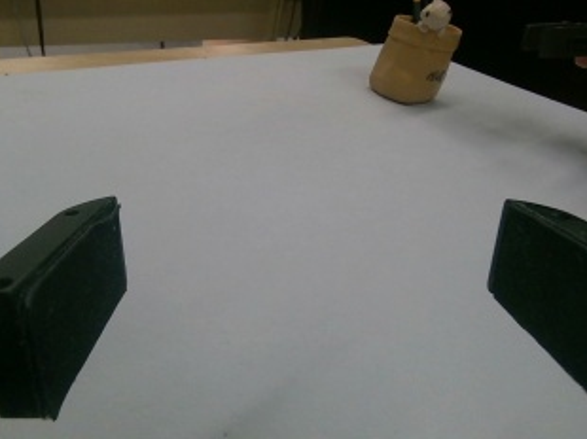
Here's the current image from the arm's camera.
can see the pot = YES.
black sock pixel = No black sock visible.
